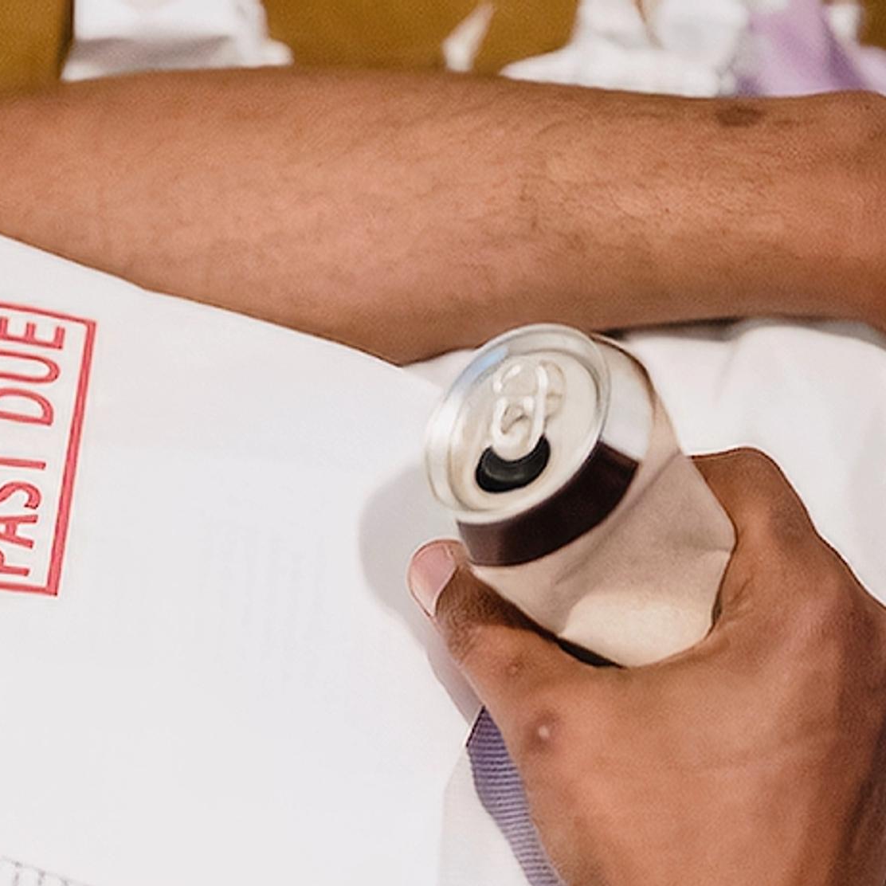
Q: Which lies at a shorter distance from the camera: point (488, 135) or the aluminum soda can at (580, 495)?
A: aluminum soda can at (580, 495)
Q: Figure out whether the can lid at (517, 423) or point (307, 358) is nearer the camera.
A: can lid at (517, 423)
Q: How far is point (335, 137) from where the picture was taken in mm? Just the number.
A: 749
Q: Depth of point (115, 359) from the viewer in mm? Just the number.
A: 705
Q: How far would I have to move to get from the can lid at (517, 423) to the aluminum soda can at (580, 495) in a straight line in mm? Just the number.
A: 27
